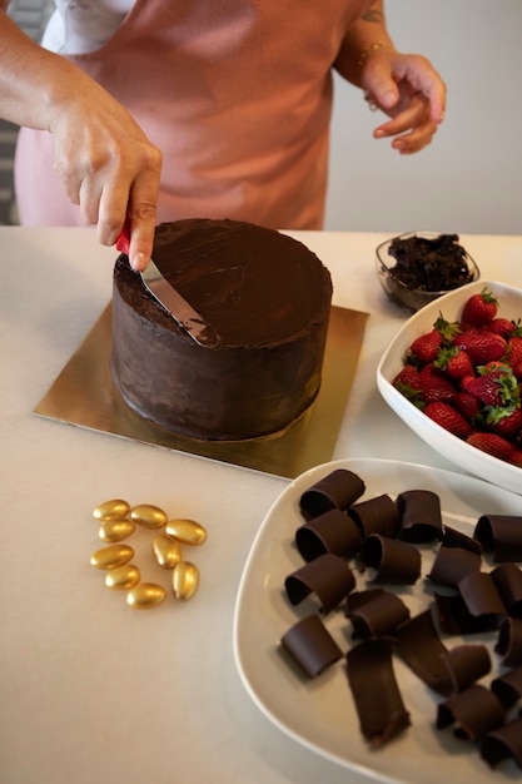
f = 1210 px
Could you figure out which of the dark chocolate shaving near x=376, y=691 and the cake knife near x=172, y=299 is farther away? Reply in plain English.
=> It's the cake knife.
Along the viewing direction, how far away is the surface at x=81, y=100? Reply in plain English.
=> Somewhere near 90.3 cm.
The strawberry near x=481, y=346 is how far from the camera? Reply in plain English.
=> The camera is 99.7 cm from the strawberry near x=481, y=346.
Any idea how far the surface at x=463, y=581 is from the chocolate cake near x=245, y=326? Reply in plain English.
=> It's about 25.1 cm.
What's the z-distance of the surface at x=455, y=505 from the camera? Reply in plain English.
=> Close to 92.0 cm.
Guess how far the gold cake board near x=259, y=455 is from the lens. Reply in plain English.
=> 95.6 cm.
